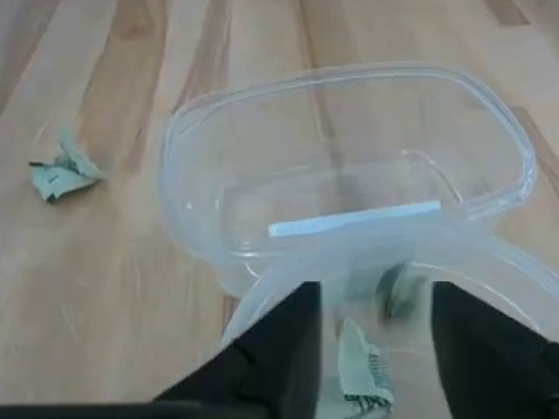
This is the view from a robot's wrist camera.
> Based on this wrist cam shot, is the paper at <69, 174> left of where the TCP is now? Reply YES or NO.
YES
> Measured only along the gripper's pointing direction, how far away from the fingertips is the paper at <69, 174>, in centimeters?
That'd be 13.4 cm.
